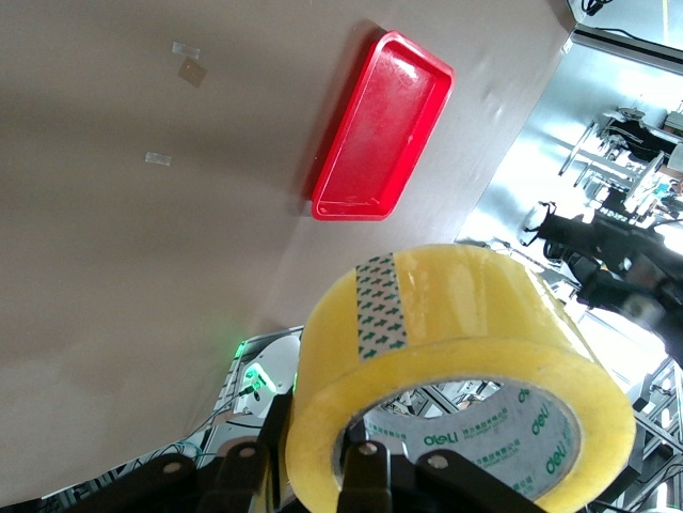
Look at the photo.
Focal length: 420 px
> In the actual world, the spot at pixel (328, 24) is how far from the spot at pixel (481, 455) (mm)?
Approximately 596 millimeters.
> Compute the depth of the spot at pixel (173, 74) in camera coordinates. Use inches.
Approximately 18.7 inches.
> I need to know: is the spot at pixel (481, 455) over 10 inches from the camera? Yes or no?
No.
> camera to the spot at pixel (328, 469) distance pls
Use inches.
Approximately 5.3 inches.
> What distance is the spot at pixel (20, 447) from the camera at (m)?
Approximately 0.619 meters.
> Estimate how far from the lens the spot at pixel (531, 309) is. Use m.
Approximately 0.120 meters.
